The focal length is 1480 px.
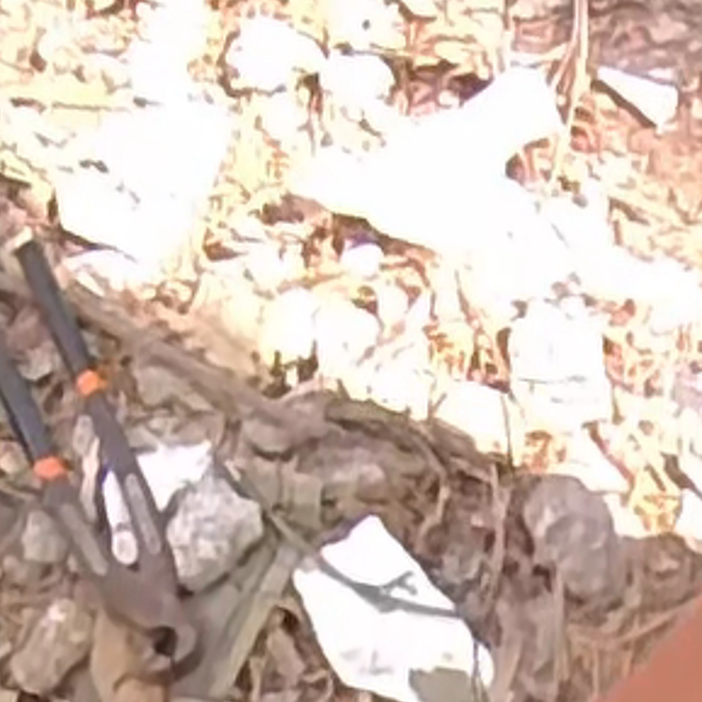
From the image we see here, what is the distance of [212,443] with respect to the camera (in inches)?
25.66

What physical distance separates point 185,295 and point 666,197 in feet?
0.755

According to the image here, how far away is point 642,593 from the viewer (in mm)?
595

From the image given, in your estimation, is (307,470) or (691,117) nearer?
(307,470)

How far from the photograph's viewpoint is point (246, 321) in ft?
2.203

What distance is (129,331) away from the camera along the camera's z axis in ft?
2.204

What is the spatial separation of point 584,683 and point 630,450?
4.00 inches

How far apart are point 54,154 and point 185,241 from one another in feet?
0.292

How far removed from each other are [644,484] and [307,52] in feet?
0.909

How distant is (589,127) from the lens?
27.94 inches

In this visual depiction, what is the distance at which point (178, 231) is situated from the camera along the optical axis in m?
0.704

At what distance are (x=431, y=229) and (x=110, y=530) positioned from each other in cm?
19.7

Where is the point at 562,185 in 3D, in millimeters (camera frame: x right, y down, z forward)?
(100, -78, 696)

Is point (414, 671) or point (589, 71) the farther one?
point (589, 71)

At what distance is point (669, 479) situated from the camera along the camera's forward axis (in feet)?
2.048

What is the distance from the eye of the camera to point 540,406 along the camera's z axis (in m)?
0.641

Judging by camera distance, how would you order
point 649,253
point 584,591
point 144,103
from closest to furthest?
point 584,591 < point 649,253 < point 144,103

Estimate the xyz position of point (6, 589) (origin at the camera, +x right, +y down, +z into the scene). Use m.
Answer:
(-0.141, 0.097, 0.620)

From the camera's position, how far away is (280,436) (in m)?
0.638

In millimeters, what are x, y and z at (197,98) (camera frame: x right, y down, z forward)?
(-78, -128, 746)

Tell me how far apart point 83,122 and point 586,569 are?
33.6 cm

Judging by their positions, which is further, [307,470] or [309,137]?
[309,137]

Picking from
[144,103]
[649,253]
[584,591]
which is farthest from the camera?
[144,103]
